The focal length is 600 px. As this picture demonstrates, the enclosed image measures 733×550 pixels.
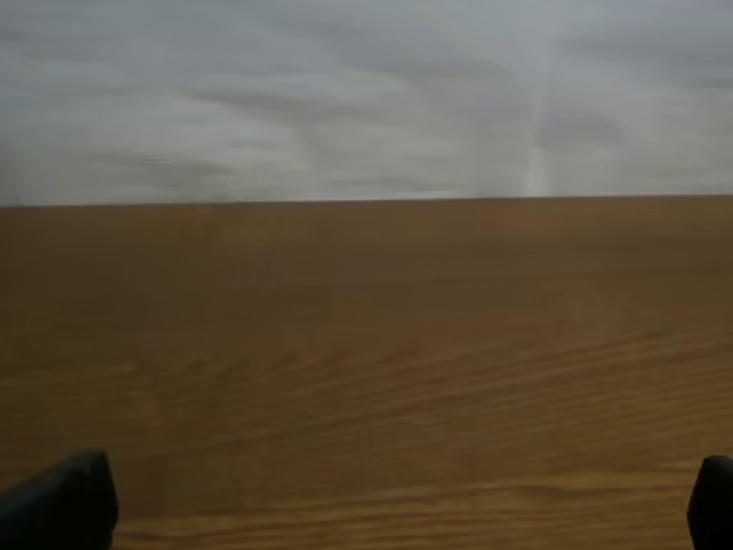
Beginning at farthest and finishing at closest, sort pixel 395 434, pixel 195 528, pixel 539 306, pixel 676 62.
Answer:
pixel 676 62, pixel 539 306, pixel 395 434, pixel 195 528

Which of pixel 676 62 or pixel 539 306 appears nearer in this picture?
pixel 539 306

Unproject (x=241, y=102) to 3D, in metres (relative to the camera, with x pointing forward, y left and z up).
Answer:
(0.590, 0.121, 0.168)

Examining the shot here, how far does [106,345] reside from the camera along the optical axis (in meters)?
0.42

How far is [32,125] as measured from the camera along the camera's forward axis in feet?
1.90

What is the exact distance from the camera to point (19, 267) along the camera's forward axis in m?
0.51

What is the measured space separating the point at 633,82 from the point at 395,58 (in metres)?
0.26

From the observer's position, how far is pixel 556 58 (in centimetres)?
59.7

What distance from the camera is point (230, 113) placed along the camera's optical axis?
594 mm

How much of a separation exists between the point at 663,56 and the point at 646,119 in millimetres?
67

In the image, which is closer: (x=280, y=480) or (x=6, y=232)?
(x=280, y=480)

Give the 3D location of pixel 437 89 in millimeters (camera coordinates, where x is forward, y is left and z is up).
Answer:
(602, -73, 187)

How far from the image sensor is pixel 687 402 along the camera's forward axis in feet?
1.24

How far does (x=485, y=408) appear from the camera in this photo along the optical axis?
1.220 ft

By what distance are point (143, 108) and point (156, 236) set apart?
4.94 inches

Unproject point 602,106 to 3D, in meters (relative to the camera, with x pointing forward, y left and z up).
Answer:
(0.627, -0.253, 0.180)

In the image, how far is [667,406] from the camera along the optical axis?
37.4cm

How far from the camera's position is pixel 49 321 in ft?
1.46

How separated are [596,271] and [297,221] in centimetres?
29.0

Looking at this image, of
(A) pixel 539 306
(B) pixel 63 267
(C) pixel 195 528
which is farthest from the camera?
(B) pixel 63 267

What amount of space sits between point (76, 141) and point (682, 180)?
0.66m

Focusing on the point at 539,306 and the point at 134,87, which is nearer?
the point at 539,306

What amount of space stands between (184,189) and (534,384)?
0.41 metres
